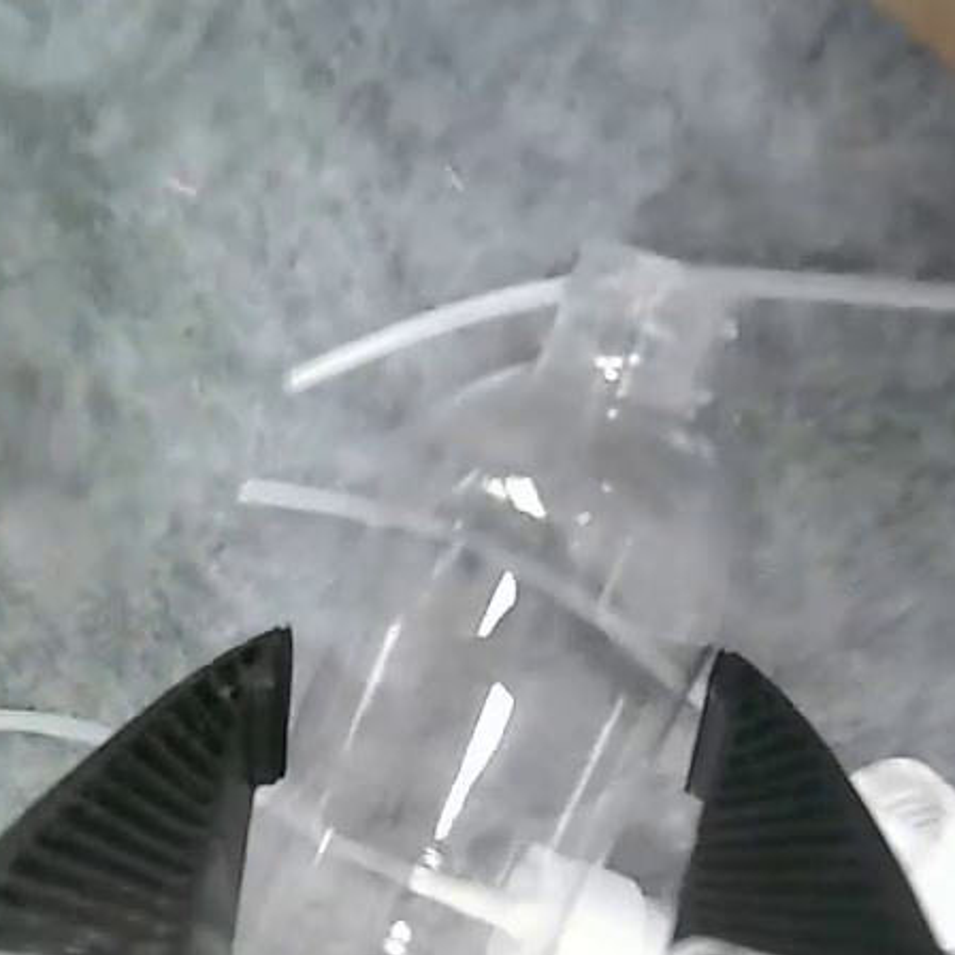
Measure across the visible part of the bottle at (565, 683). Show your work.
Physical size: about 4.9 cm
Endpoints: (376, 613), (670, 722)
Size in the image = sqrt((670 - 376)^2 + (722 - 613)^2) = 314 px
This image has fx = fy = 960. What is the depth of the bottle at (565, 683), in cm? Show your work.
Depth = focal length * physical size / size in the image = 960 * 4.9 / 314 = 15.0 cm
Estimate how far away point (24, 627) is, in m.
0.147
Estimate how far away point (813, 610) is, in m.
0.145
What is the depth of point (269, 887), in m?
0.160
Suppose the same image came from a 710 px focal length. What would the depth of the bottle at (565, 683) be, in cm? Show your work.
Depth = focal length * physical size / size in the image = 710 * 4.9 / 314 = 11.1 cm
